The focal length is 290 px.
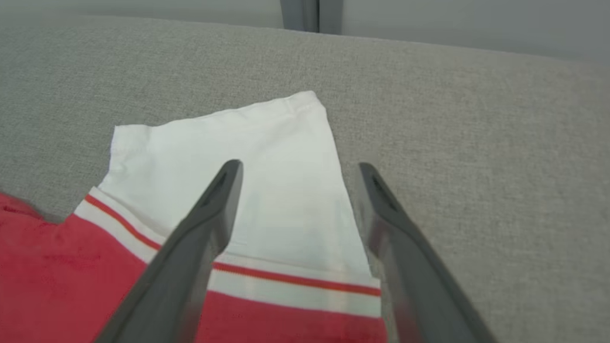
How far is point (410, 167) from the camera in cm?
16.7

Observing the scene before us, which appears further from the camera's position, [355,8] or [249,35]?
[355,8]

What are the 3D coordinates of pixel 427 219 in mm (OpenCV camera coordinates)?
(65, 25, 154)

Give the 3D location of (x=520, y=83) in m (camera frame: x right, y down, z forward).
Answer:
(0.149, -0.060, 0.192)

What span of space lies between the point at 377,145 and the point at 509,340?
114 millimetres

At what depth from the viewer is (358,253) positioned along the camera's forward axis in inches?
5.85

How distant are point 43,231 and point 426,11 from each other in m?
0.531

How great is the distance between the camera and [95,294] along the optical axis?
0.145 metres

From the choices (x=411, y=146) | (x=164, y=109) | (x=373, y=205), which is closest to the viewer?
(x=373, y=205)

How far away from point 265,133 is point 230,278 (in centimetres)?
8.4

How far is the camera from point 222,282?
146 mm

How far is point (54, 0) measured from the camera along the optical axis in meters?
0.584

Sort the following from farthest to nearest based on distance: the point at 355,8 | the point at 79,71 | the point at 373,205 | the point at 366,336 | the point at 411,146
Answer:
the point at 355,8
the point at 79,71
the point at 411,146
the point at 366,336
the point at 373,205

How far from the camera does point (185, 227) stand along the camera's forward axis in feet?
0.252

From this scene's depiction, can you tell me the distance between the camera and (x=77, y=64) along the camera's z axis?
0.724 ft

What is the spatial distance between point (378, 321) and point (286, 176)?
0.279 feet

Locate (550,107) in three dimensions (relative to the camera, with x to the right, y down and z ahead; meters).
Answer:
(0.161, -0.041, 0.182)

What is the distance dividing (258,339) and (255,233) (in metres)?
0.048

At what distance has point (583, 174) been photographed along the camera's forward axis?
16.1cm

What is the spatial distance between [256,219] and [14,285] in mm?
136

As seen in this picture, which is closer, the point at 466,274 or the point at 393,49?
the point at 466,274

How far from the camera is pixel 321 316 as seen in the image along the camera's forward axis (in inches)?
5.44
